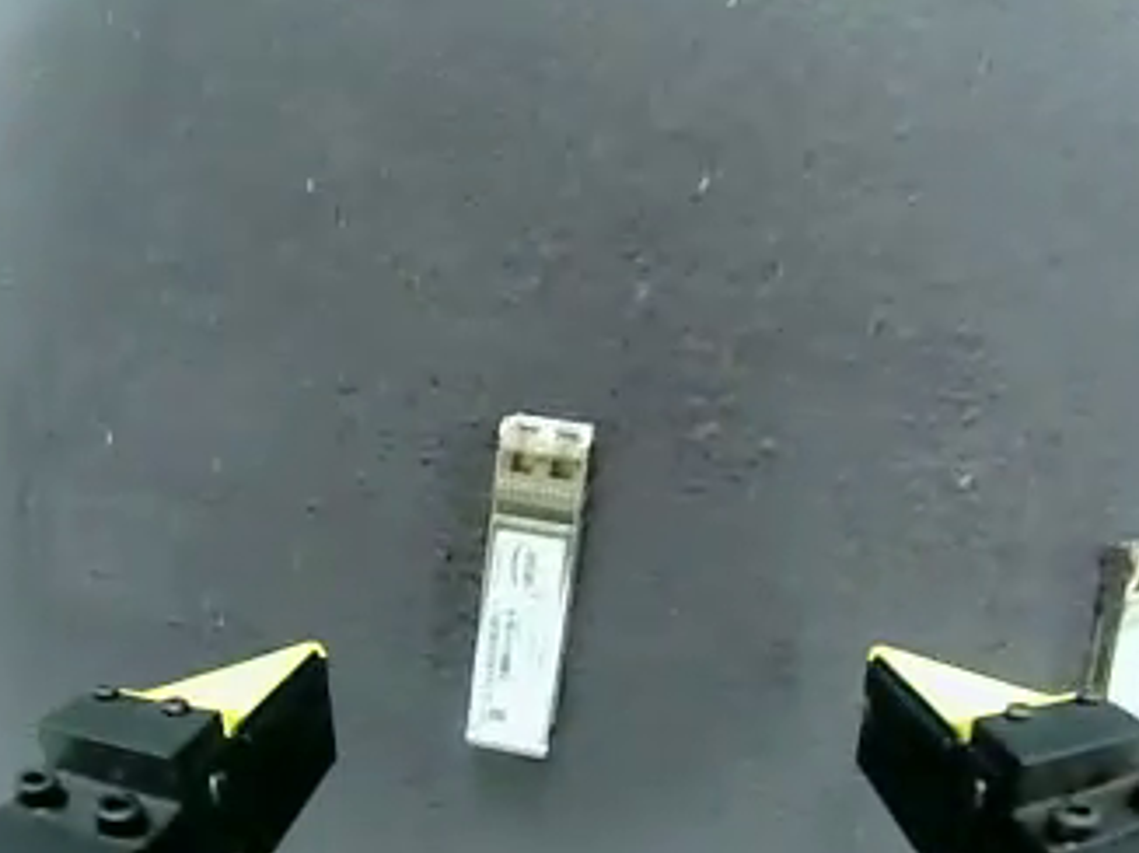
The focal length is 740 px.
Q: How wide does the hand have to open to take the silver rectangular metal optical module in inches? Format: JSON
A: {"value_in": 0.5}
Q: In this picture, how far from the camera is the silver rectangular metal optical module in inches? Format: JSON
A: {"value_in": 4.3}
